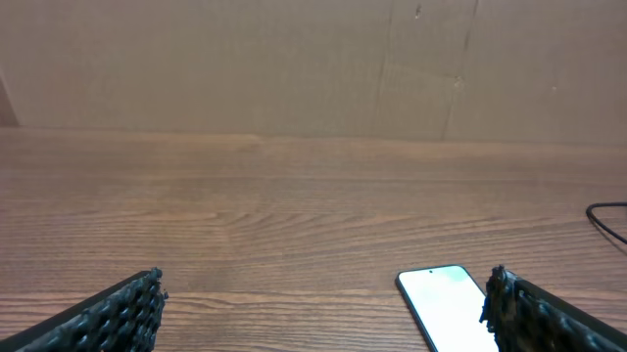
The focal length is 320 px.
In the tool frame, what's the up-or-down component of the offset to the phone from the tool axis in cm? No need to be exact. Answer in a sentence. Answer: Shift 16 cm down to line up.
Approach-axis distance from fingertips to the phone, please. Use cm. No need to be exact. Tell me briefly. Answer: 15 cm ahead.
Relative to the TCP, is the phone off to the right? Answer: yes
